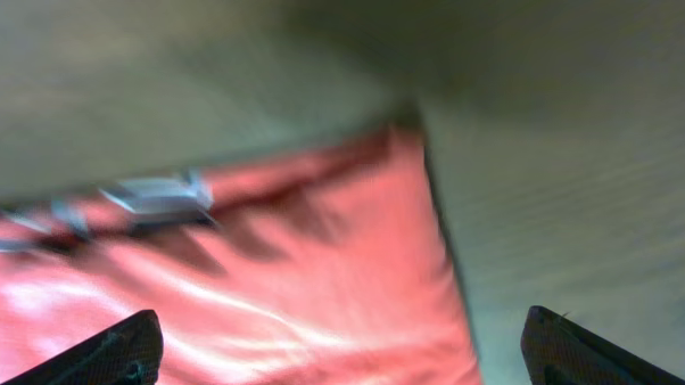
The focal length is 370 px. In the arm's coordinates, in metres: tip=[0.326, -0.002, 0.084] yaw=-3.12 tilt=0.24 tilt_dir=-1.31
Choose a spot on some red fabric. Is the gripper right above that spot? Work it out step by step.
Red fabric: at (303, 297)
Where the gripper would land: (350, 238)
Gap right in the picture ~ -0.024 m
Gap up in the picture ~ -0.033 m
Picture right, in the arm's axes = (cos(yaw), sin(yaw)) = (cos(-3.12), sin(-3.12)) = (-1.000, -0.022)
Picture up, in the arm's axes = (-sin(yaw), cos(yaw)) = (0.022, -1.000)
Move = gap right * picture right + gap up * picture up = -0.024 * (-1.000, -0.022) + (-0.033) * (0.022, -1.000) = (0.023, 0.034) m
Target = tip + move = (0.326, -0.002) + (0.023, 0.034) = (0.349, 0.032) m
Distance to move = sqrt(0.023**2 + 0.034**2) = 0.041 m
Lined up (within 0.02 m)? 0.041 >= 0.02, so no
